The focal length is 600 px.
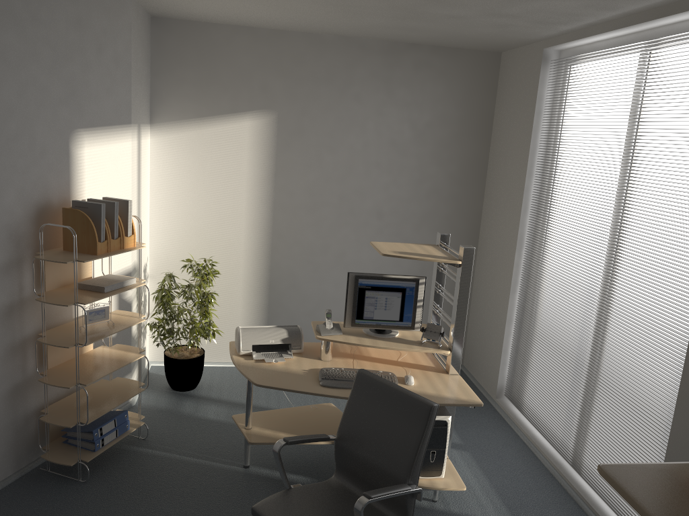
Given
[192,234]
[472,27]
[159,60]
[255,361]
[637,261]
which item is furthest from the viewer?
[192,234]

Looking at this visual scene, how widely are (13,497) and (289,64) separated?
3.71 metres

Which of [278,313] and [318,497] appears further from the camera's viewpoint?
[278,313]

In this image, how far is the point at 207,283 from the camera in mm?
4858

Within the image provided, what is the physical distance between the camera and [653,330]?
3.30 metres

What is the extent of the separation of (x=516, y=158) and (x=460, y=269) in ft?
5.50

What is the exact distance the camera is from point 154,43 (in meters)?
4.85

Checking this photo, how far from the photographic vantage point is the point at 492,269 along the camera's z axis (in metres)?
5.32

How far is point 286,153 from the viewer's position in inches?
205

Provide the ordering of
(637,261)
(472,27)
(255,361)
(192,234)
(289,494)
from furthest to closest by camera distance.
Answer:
(192,234)
(472,27)
(255,361)
(637,261)
(289,494)

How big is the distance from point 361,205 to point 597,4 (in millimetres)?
2612

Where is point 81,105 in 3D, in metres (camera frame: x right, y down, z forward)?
(-1.65, -0.96, 3.73)

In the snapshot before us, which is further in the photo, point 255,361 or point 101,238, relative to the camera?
point 255,361

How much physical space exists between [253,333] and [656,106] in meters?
2.75

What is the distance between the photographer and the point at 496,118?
17.5 ft

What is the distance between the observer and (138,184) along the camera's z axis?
456 centimetres

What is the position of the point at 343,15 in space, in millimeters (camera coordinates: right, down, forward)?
(-7, -1696, 4172)

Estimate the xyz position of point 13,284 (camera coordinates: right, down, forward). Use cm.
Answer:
(-190, 15, 342)

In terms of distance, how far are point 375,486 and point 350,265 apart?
9.53 ft

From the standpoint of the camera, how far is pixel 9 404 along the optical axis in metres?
3.51

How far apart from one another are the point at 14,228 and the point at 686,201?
3.73m

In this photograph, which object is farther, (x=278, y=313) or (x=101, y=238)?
(x=278, y=313)

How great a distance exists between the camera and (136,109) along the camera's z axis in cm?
438
